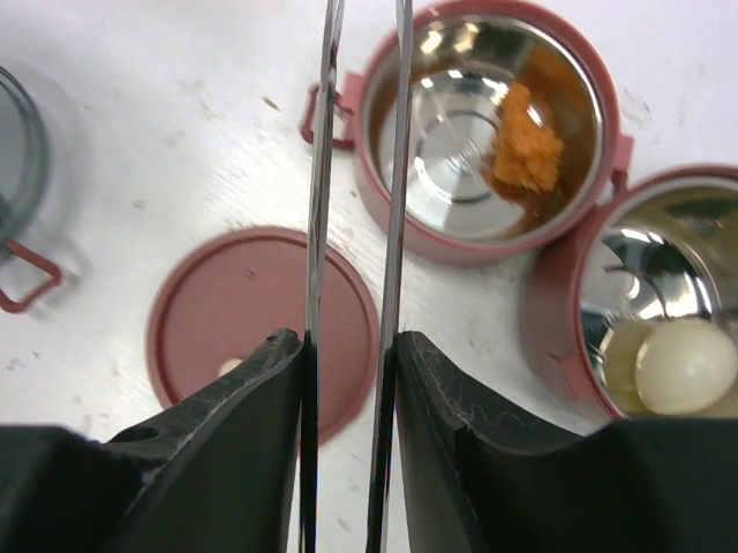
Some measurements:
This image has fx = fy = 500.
Q1. What is the depth value of the spot at (554, 113)? Give it in inches. No need to be exact.
A1. about 12 in

Q2. Between the spot at (588, 68) and the spot at (642, 169), what's closest to the camera?
A2. the spot at (588, 68)

Q3. For this image, determine the depth of the spot at (311, 177). Give it in inches. No need to be exact.
A3. about 13 in

Q4. So which is further, the spot at (454, 241) or the spot at (120, 133)?
A4. the spot at (120, 133)

Q5. What's the range from the camera to the spot at (421, 53)? Give it in inches. No need to be exact.
A5. about 12 in

